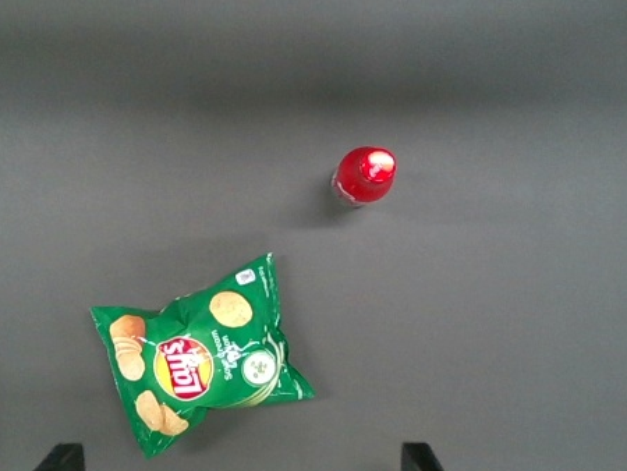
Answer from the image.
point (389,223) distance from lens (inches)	23.4
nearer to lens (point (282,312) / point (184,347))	point (184,347)
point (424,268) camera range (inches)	23.4
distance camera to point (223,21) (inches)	23.0
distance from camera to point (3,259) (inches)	22.5
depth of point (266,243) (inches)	23.1
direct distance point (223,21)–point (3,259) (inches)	13.5
